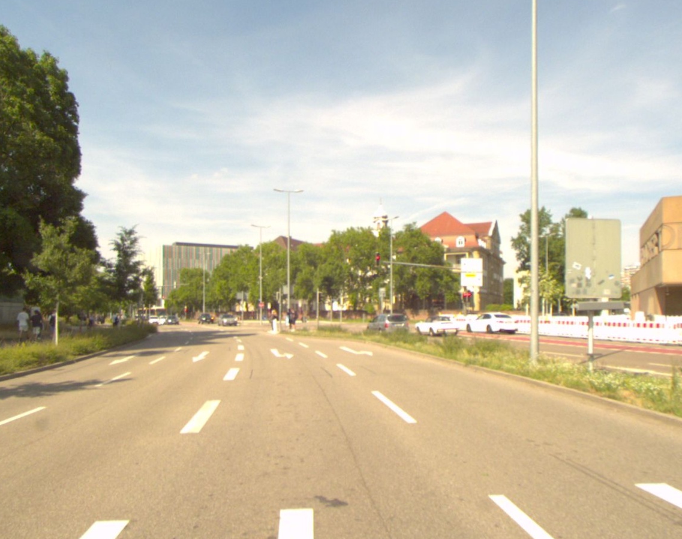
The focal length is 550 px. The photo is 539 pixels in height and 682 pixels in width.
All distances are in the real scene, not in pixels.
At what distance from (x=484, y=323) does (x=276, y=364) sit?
75.4ft

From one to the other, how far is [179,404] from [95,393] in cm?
297

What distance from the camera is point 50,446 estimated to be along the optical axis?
684cm

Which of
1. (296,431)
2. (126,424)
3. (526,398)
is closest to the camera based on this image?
(296,431)

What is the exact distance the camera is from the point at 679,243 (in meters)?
30.9

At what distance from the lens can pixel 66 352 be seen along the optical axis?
60.7 feet

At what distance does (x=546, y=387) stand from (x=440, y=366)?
542 cm

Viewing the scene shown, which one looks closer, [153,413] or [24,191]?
[153,413]

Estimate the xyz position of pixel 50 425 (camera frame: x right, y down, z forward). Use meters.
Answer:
(-4.69, 2.49, 8.22)

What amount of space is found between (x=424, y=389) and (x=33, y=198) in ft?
80.4

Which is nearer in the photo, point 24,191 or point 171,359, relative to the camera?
point 171,359

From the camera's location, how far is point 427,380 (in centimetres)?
1282

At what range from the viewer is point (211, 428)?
7.80m

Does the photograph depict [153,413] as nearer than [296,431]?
No

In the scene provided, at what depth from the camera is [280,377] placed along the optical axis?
45.5 feet

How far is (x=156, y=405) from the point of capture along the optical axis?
32.5 feet

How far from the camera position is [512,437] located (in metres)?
7.04

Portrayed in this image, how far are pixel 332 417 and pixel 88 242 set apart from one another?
29.3 metres

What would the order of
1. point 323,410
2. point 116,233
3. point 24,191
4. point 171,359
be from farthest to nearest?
point 116,233, point 24,191, point 171,359, point 323,410

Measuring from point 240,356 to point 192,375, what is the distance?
19.4 feet

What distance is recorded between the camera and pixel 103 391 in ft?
39.6

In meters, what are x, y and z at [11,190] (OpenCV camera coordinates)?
(-18.28, -4.27, 29.20)

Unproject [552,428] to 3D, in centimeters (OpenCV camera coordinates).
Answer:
(287, 222, 762)
